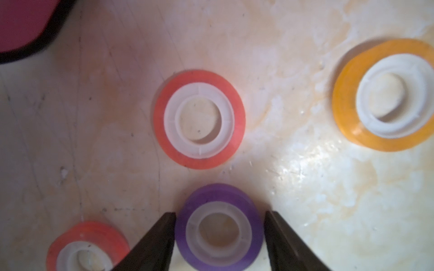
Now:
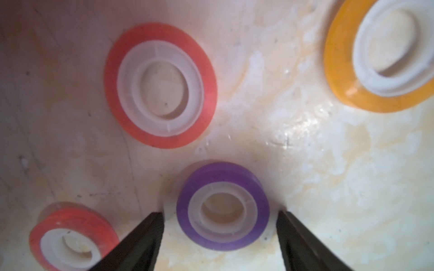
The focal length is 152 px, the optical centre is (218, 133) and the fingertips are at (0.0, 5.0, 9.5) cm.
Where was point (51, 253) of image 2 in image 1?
[64, 268]
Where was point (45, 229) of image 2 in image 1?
[68, 240]
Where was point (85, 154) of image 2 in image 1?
[120, 170]
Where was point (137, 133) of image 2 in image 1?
[173, 153]
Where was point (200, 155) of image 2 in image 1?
[223, 179]
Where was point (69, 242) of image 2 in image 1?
[81, 259]
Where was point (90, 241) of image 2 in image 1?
[107, 257]
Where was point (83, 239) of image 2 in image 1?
[101, 254]
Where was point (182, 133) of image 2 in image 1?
[212, 157]
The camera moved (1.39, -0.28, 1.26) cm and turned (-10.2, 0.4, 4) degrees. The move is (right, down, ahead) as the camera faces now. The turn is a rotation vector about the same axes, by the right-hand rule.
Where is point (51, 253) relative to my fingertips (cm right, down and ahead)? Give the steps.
Same point in image 1: (64, 268)
Lens distortion: small
With the camera's turn undone = (64, 268) rotated by (10.2, -0.4, -4) degrees = (90, 235)
Shift in x = 90 - 51 = 39 px
Pixels from centre = 90 - 218 = -128 px
Depth = (focal length × move right - pixels from centre × move ahead) / shift = (152 × 1.39 - (-128) × 1.26) / 39 = (211.28 - (-161.28)) / 39 = 372.56 / 39 = 9.6 cm
Right of the camera ≈ -10.6 cm
Down from the camera ≈ 7.0 cm
From the fingertips = (right, down, depth) - fingertips = (-10.6, 7.0, 9.6) - (0.0, 5.0, 9.5) = (-10.6, 2.0, 0.1) cm
Between the fingers? no
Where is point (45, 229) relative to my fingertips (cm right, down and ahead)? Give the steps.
Same point in image 1: (68, 240)
Lens distortion: small
With the camera's turn undone = (68, 240) rotated by (10.2, -0.4, -4) degrees = (88, 213)
Shift in x = 88 - 45 = 43 px
Pixels from centre = 88 - 218 = -130 px
Depth = (focal length × move right - pixels from centre × move ahead) / shift = (152 × 1.39 - (-130) × 1.26) / 43 = (211.28 - (-163.8)) / 43 = 375.08 / 43 = 8.7 cm
Right of the camera ≈ -9.9 cm
Down from the camera ≈ 5.1 cm
From the fingertips = (right, down, depth) - fingertips = (-9.9, 5.1, 8.7) - (0.0, 5.0, 9.5) = (-9.9, 0.1, -0.8) cm
Between the fingers? no
